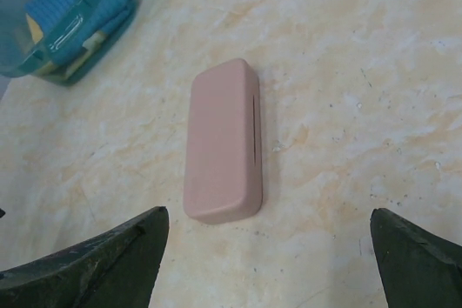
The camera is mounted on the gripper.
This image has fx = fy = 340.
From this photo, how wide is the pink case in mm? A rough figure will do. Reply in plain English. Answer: Around 73mm across.
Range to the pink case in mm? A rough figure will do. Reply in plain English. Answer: Looks like 292mm.
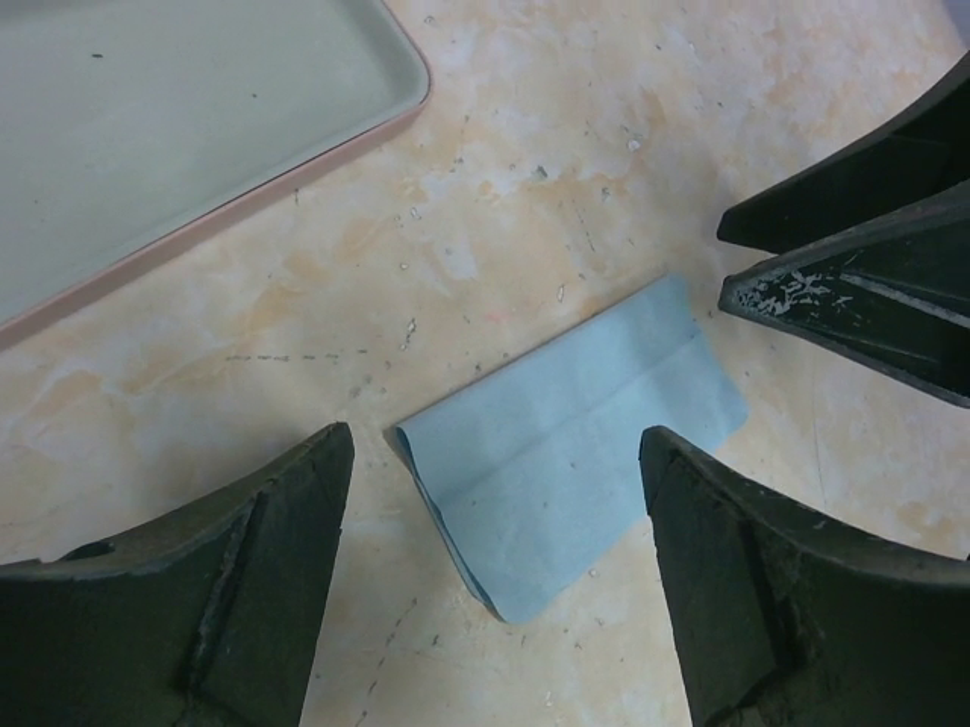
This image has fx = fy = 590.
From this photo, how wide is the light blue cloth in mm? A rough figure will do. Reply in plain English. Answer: Around 69mm across.
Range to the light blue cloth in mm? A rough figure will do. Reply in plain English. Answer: Looks like 189mm.
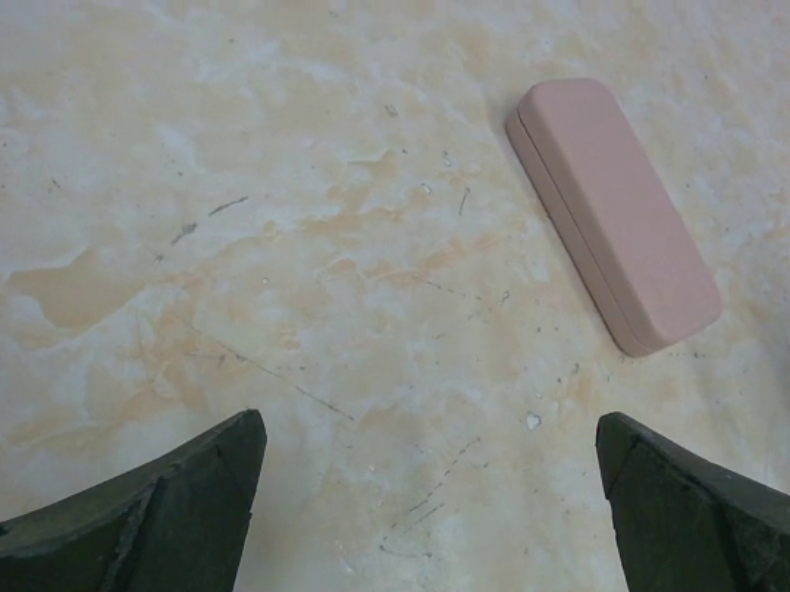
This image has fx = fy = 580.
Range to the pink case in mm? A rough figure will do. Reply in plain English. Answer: Looks like 306mm.
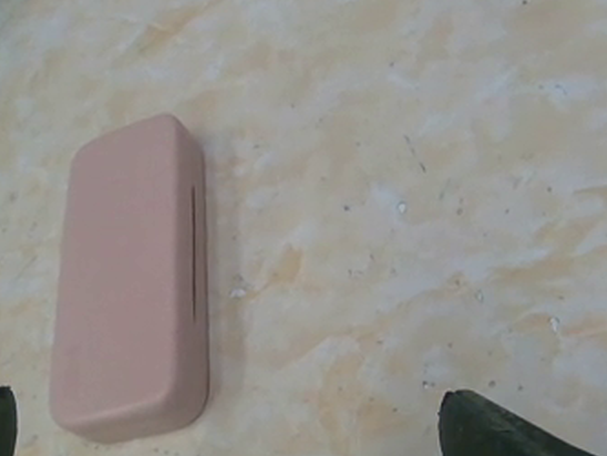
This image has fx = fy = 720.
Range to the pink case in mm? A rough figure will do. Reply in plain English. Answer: Looks like 310mm.
